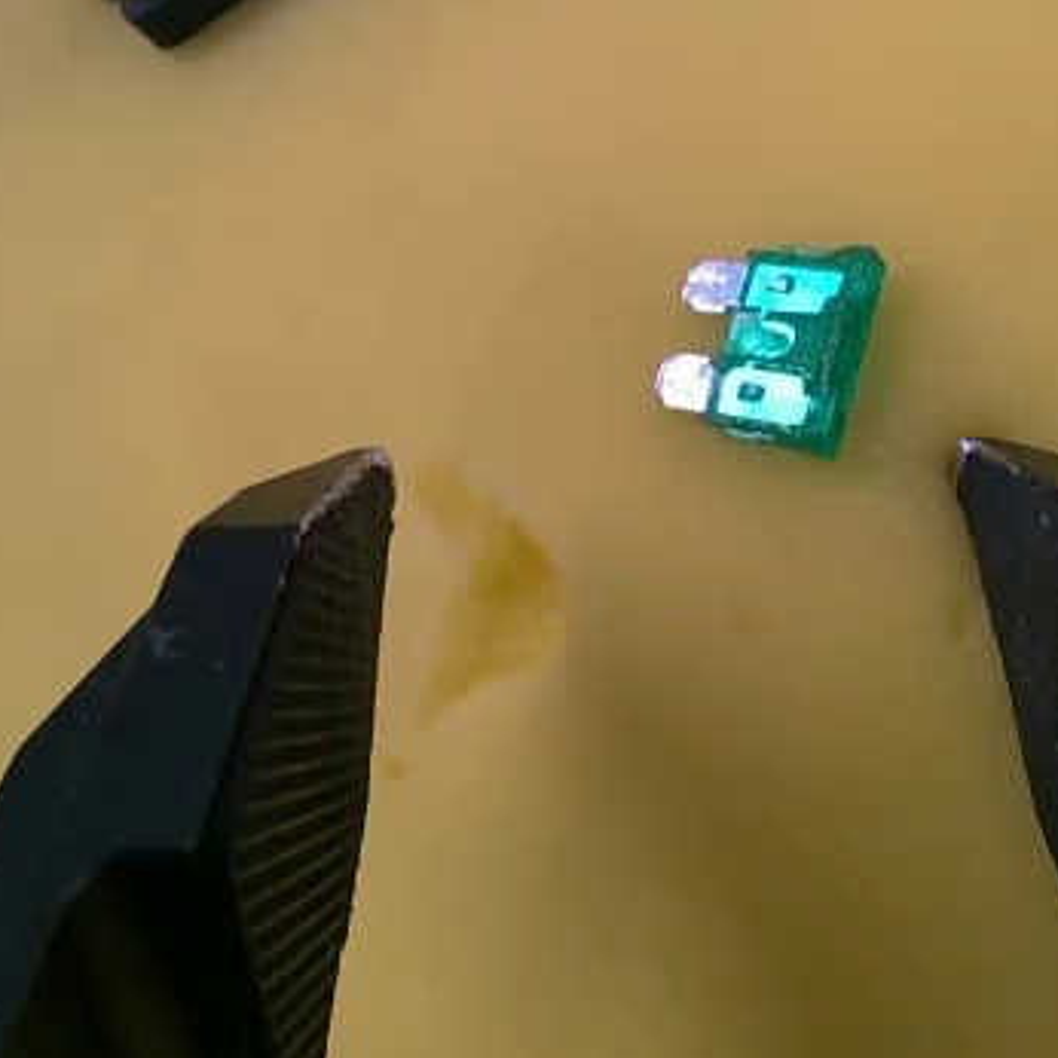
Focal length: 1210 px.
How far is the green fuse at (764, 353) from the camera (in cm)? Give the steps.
Physical span ≈ 1.8 cm
Edge pixels: (742, 436), (793, 247)
Apparent span = √((793 - 742)² + (436 - 247)²) = 196 px
Distance from the camera = focal length · physical span / apparent span = 1210 · 1.8 / 196 = 11.1 cm
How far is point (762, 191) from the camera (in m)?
0.117
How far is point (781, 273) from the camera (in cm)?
10.8
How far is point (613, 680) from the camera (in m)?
0.107
